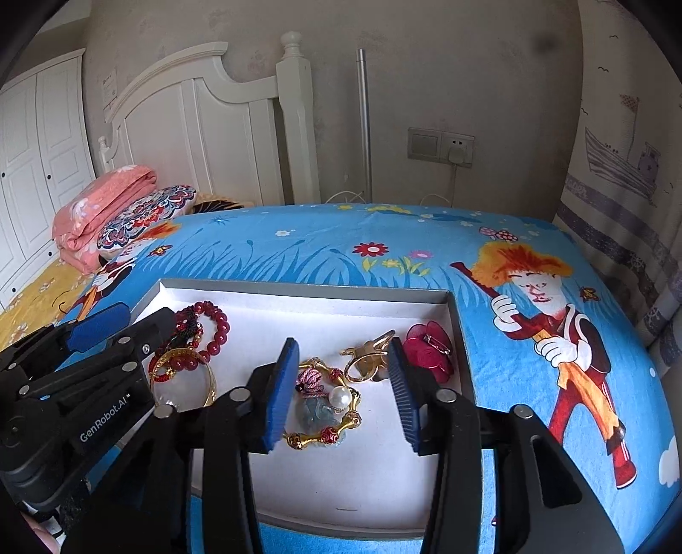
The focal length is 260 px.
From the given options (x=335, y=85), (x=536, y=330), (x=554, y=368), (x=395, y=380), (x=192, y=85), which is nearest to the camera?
(x=395, y=380)

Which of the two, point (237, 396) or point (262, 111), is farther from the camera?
point (262, 111)

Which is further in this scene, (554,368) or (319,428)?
(554,368)

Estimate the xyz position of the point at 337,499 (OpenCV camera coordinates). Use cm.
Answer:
(-0.3, 12.4, 11.2)

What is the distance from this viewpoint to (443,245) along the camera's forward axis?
314mm

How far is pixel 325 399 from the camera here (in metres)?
0.152

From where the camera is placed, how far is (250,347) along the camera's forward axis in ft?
0.658

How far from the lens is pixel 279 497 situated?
0.112m

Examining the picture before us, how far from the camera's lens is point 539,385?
0.499 feet

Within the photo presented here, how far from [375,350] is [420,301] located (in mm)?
58

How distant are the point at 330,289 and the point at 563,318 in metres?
0.241

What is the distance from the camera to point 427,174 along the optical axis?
652 mm

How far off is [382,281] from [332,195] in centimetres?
59.2

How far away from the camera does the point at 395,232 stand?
1.127 ft

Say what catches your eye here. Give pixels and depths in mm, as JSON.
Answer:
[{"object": "tray", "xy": [306, 307], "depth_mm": 223}, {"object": "blue sheet", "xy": [533, 238], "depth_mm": 325}, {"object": "pearl", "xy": [340, 398], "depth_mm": 151}, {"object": "red flower brooch", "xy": [428, 349], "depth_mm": 162}]

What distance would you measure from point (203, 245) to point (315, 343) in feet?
0.853

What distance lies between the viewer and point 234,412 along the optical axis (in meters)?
0.067

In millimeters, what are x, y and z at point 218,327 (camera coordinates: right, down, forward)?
(-109, 40, 210)
